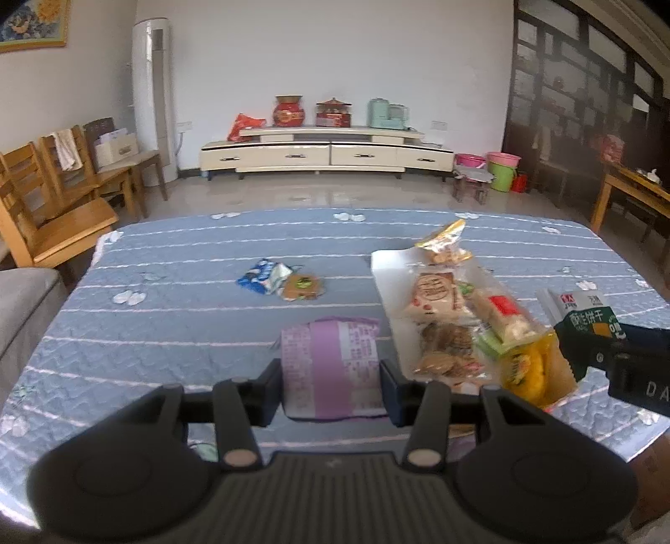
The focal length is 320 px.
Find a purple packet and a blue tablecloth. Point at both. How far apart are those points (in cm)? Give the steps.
Purple packet: at (331, 364), depth ≈ 13.0 cm
Blue tablecloth: at (168, 335), depth ≈ 34.4 cm
Offset in the image plane ≈ 20.2 cm
Depth offset = 34.4 - 13.0 = 21.4 cm
Distance = √(offset in the image plane² + depth offset²) = √(20.2² + 21.4²) = 29.4 cm
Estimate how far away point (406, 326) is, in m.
0.371
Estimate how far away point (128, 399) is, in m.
0.264
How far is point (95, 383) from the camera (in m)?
0.271
